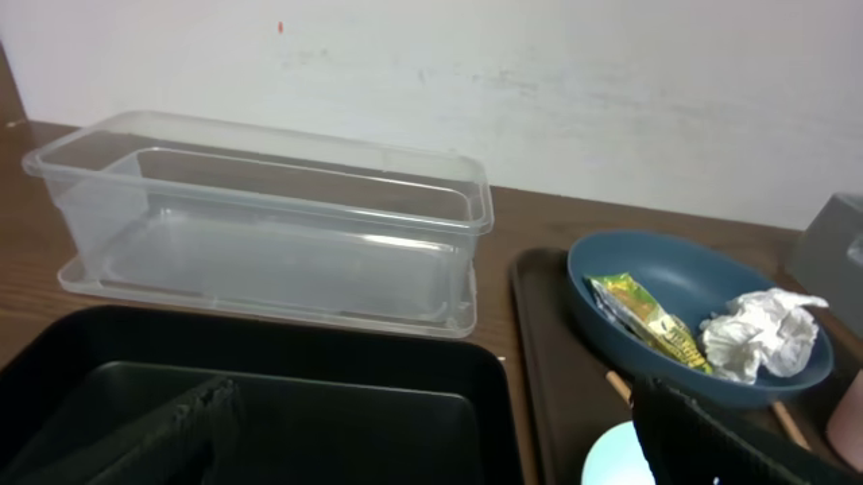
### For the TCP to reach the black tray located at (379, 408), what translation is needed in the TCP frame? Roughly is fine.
left 4 cm / down 15 cm / forward 14 cm

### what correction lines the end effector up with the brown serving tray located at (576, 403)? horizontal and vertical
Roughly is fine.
right 10 cm / down 17 cm

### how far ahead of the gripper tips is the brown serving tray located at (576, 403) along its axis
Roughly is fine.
16 cm

